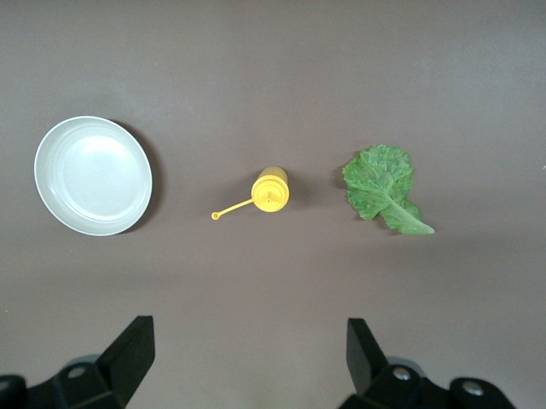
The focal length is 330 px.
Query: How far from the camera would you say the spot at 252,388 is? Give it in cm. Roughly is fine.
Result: 64 centimetres
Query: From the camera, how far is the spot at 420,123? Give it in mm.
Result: 529 millimetres
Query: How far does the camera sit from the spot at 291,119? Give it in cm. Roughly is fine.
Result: 54 centimetres
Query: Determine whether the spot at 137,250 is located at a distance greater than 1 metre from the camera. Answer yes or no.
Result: no
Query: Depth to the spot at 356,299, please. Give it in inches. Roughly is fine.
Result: 23 inches
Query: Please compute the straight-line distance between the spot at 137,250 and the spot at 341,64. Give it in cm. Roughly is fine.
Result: 47 centimetres
